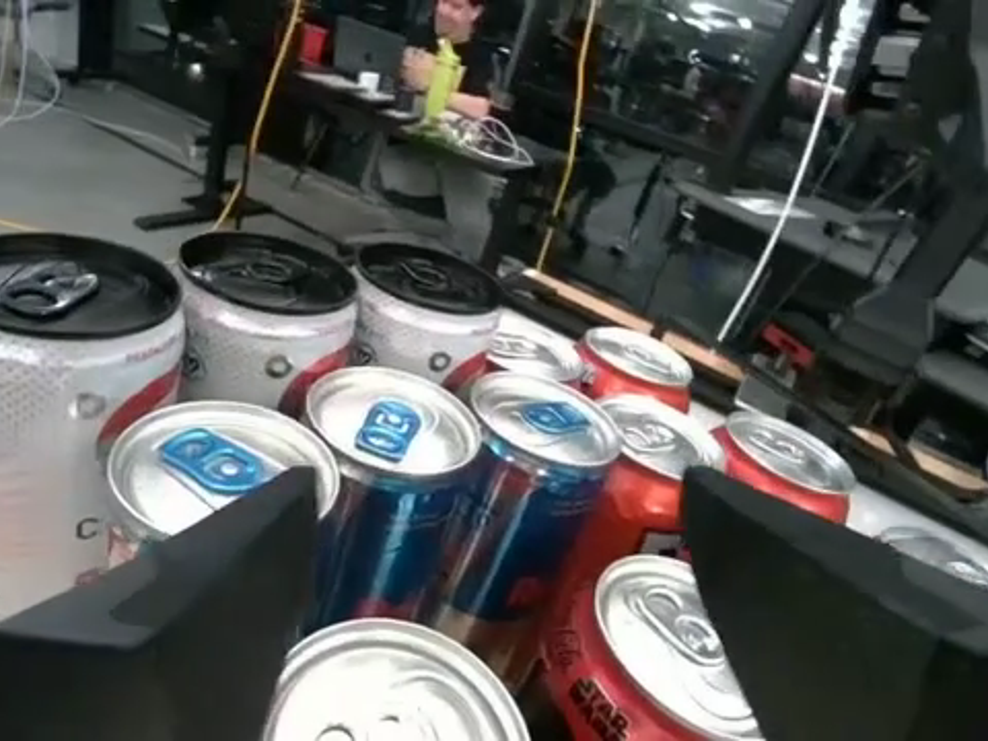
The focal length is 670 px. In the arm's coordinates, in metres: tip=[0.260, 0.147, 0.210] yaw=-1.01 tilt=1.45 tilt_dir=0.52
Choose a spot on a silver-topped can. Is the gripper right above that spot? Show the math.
Silver-topped can: at (385, 690)
Where the gripper would land: (407, 704)
Gap right in the image ~ -0.005 m
Gap up in the image ~ 0.002 m
Image right, in the arm's axes = (cos(yaw), sin(yaw)) = (cos(-1.01), sin(-1.01)) = (0.532, -0.847)
Image up, in the arm's axes = (-sin(yaw), cos(yaw)) = (0.847, 0.532)
Move = gap right * image right + gap up * image up = -0.005 * (0.532, -0.847) + 0.002 * (0.847, 0.532) = (-0.001, 0.005) m
New position = tip + move = (0.260, 0.147) + (-0.001, 0.005) = (0.259, 0.152) m
Distance to move = sqrt((-0.001)**2 + 0.005**2) = 0.005 m
Lined up (within 0.02 m)? 0.005 < 0.02, so yes
